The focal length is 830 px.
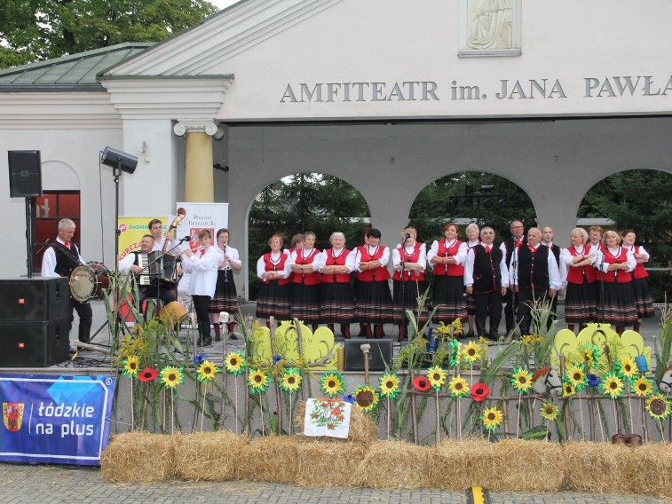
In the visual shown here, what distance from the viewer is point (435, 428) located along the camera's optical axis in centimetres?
680

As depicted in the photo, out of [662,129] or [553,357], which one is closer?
[553,357]

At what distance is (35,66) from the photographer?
14.7 meters

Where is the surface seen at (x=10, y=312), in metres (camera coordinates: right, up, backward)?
(-2.92, -0.55, -7.46)

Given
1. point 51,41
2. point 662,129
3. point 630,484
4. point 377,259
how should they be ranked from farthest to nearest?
point 51,41, point 662,129, point 377,259, point 630,484

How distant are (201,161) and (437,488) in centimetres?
757

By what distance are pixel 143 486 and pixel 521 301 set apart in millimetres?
5791

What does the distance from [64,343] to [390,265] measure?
9.24 m

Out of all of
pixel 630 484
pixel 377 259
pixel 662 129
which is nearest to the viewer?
pixel 630 484

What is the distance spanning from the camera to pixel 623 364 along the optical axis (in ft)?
21.8

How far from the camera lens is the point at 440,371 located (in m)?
6.67

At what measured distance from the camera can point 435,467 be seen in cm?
628

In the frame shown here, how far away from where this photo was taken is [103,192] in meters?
13.6

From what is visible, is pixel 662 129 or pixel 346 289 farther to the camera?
pixel 662 129

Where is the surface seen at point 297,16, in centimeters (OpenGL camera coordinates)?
(-56, 346, -1219)

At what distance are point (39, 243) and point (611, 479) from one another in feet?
35.5

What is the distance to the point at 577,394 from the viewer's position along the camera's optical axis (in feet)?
21.8

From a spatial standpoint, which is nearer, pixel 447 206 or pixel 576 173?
pixel 576 173

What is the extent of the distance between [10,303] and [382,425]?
3.51 metres

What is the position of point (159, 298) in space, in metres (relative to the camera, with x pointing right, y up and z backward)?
(-2.11, -0.56, -9.93)

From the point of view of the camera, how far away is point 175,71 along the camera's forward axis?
40.9 feet

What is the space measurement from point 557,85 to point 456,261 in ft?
10.7

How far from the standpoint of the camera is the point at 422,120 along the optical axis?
41.6ft
